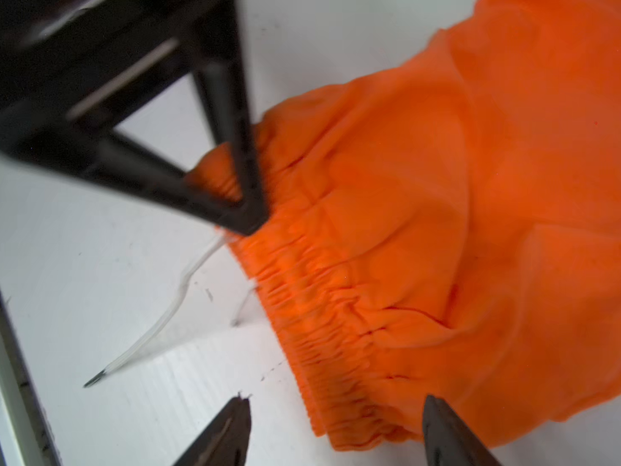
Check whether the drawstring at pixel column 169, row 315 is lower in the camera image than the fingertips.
no
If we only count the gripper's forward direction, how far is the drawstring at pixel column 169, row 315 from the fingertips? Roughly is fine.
0.10 metres
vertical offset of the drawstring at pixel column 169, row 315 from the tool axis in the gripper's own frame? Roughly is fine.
down by 0.04 metres
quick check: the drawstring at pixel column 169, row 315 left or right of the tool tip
left
